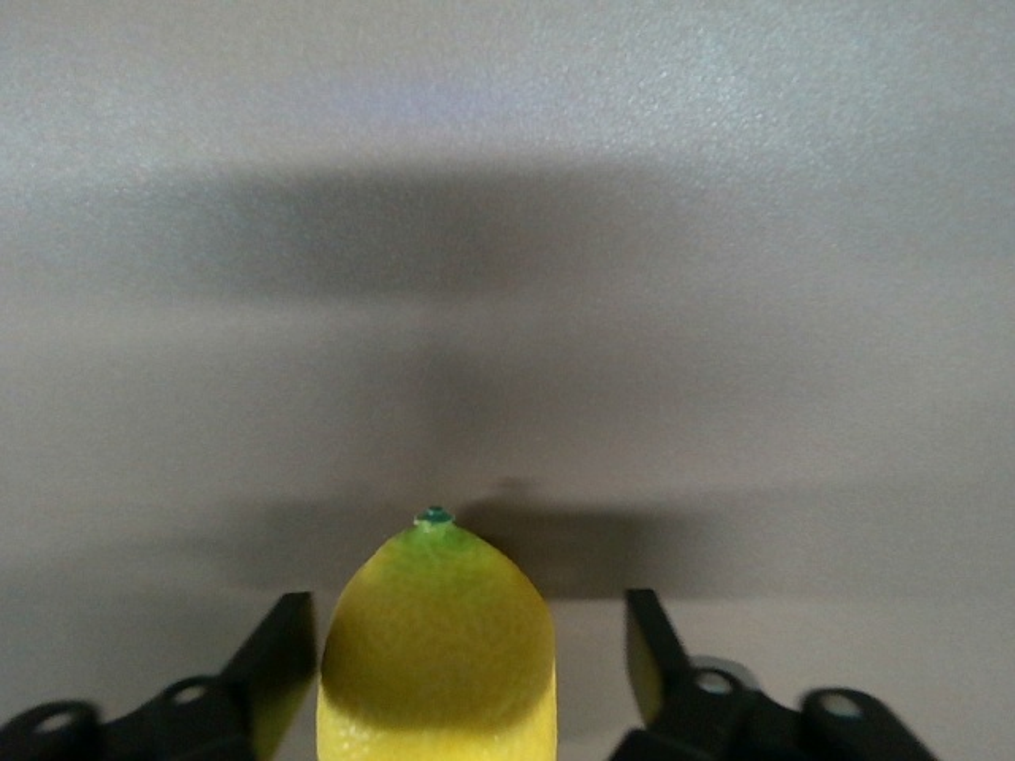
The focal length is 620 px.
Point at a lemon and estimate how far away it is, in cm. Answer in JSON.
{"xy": [438, 649], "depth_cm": 13.0}
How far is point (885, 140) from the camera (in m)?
0.128
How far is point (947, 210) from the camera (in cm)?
13.1
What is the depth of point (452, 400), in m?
0.155
